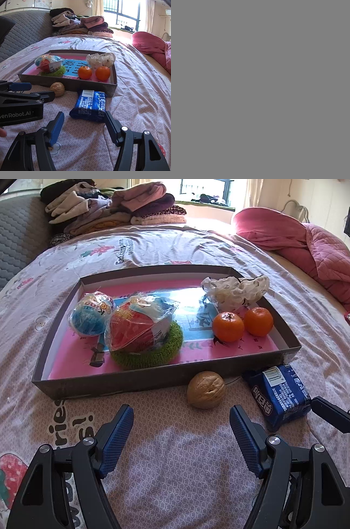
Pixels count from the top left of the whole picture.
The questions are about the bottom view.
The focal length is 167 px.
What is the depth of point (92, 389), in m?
0.137
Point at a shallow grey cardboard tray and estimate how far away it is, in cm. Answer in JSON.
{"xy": [159, 379], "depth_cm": 14.4}
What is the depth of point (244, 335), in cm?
20.4
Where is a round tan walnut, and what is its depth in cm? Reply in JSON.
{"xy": [206, 389], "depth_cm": 13.2}
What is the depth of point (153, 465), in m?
0.110
